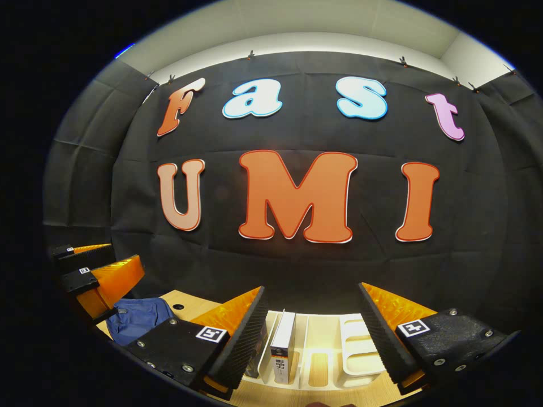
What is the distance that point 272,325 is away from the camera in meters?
0.37

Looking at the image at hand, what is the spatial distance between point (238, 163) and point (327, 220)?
0.34m

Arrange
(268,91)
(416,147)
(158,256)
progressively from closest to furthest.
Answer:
(416,147), (268,91), (158,256)

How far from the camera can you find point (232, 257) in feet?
1.96

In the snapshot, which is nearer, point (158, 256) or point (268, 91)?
point (268, 91)

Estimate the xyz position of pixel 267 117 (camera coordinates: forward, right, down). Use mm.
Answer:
(548, -27, -329)

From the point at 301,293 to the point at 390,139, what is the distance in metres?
0.65

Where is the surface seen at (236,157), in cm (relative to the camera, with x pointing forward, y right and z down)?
(56.9, -12.0, -16.8)

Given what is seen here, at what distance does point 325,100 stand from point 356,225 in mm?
480

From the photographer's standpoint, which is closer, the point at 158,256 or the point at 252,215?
the point at 252,215

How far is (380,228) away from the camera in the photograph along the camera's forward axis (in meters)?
0.45

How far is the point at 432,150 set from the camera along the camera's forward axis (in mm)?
396

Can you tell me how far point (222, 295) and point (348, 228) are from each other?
58.0 centimetres

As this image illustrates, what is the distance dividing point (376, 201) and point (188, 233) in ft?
2.21

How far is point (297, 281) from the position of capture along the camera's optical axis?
542mm

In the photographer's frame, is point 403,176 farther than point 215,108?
No

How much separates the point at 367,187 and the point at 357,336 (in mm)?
445

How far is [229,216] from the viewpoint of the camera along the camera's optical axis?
1.911 ft

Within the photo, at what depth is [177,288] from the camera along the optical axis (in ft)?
2.27

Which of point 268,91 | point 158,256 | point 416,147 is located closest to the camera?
point 416,147

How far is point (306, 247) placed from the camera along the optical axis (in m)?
0.52

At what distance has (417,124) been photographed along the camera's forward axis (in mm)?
411

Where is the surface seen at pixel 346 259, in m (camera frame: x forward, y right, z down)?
(0.489, 0.223, 0.196)
